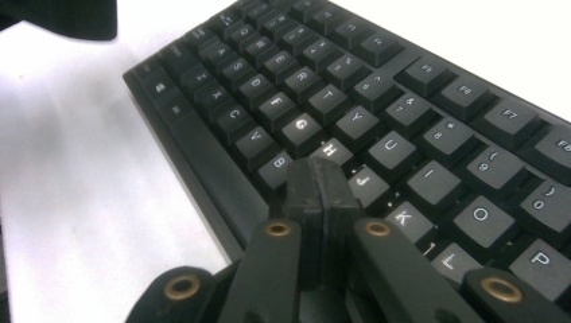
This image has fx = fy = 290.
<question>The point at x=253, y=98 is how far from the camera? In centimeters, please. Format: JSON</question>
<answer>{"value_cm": 14.4}</answer>
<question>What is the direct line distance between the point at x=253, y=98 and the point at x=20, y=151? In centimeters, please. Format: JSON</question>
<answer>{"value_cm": 16.4}</answer>
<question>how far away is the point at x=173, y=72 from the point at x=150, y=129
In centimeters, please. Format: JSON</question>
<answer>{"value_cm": 3.7}</answer>
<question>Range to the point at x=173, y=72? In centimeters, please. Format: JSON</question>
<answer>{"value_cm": 17.2}</answer>
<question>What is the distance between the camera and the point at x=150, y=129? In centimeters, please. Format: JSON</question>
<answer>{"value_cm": 17.6}</answer>
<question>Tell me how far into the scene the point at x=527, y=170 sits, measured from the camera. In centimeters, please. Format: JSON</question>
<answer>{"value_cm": 10.0}</answer>
